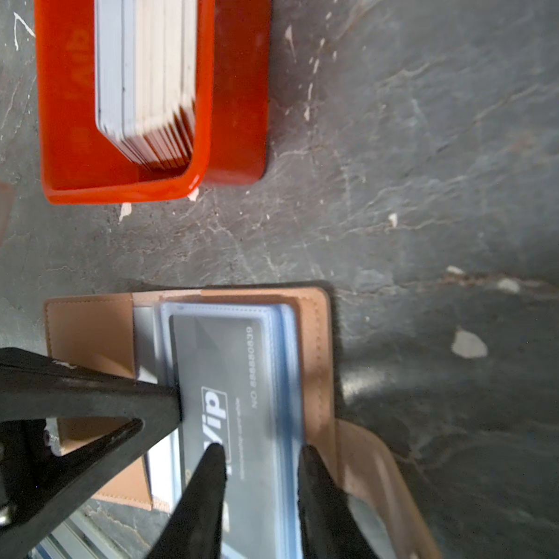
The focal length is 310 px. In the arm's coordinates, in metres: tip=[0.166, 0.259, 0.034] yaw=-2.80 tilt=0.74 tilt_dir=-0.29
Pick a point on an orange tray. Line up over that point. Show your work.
Orange tray: pixel (90, 173)
Going straight down, the gripper lands at: (284, 437)
Gap right in the image ≈ -0.087 m
Gap up in the image ≈ 0.092 m
Image right, in the arm's axes = (cos(yaw), sin(yaw)) = (cos(-2.80), sin(-2.80)) = (-0.942, -0.335)
Image up, in the arm's axes = (-sin(yaw), cos(yaw)) = (0.335, -0.942)
Move = gap right × image right + gap up × image up = -0.087 × (-0.942, -0.335) + 0.092 × (0.335, -0.942) = (0.113, -0.058) m
New position = tip + move = (0.166, 0.259) + (0.113, -0.058) = (0.279, 0.201) m
Distance to move = √(0.113² + (-0.058)²) = 0.127 m
Already lined up (within 0.02 m)? 0.127 ≥ 0.02, so no
